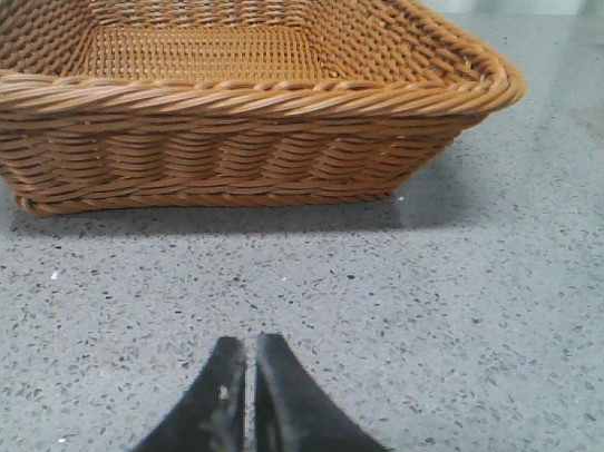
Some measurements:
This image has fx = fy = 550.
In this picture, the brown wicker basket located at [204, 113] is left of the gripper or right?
left
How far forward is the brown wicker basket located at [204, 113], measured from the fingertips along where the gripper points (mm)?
around 91 mm
